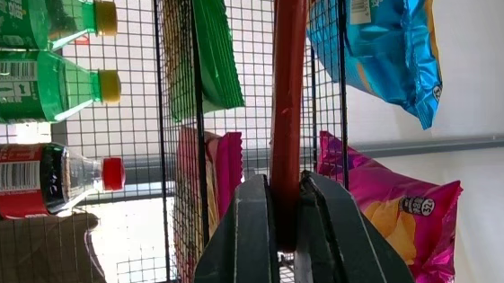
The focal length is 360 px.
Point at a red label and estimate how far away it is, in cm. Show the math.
Position in the image: (16, 181)
Edge pixels: (14, 145), (21, 217)
Apparent size = sqrt((21 - 14)^2 + (217 - 145)^2) = 72 px
True size: about 5.7 cm
Depth = focal length * true size / apparent size = 360 * 5.7 / 72 = 28.5 cm
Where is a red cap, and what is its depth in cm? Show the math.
Position in the image: (114, 171)
Edge pixels: (114, 157), (114, 190)
Apparent size = 190 - 157 = 33 px
True size: about 2.8 cm
Depth = focal length * true size / apparent size = 360 * 2.8 / 33 = 30.5 cm
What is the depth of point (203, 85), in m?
0.196
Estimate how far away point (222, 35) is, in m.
0.186
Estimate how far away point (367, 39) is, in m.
0.276
